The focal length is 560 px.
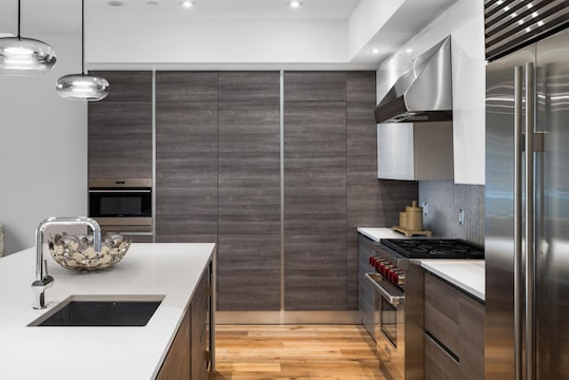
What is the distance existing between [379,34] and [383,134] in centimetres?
116

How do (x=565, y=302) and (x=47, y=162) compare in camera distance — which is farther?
(x=47, y=162)

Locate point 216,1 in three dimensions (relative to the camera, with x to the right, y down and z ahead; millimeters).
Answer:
(-526, -1454, 4329)

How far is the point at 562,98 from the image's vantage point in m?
1.55

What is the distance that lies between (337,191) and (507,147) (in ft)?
10.9

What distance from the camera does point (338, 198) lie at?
514 cm

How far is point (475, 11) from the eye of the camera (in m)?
2.83

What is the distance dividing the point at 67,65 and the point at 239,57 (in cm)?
178

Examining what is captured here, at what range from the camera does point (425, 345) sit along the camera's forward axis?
3.15 m

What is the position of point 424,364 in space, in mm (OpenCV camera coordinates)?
(772, 966, 3174)

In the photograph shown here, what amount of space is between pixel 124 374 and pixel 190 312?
100 cm

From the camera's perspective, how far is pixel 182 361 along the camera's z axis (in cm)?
209

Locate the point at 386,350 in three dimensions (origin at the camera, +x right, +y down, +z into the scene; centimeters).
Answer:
(65, 102, 363)

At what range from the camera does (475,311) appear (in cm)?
240

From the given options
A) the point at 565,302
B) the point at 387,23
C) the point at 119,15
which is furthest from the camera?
the point at 119,15

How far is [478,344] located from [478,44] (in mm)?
1397

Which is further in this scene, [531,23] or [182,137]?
[182,137]

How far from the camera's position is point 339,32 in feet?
16.1

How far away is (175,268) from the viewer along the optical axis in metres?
2.80

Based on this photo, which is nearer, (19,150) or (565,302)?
(565,302)

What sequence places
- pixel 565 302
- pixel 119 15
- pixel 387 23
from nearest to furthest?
pixel 565 302 → pixel 387 23 → pixel 119 15

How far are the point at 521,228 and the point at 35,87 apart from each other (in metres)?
4.95

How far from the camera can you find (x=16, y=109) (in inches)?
213
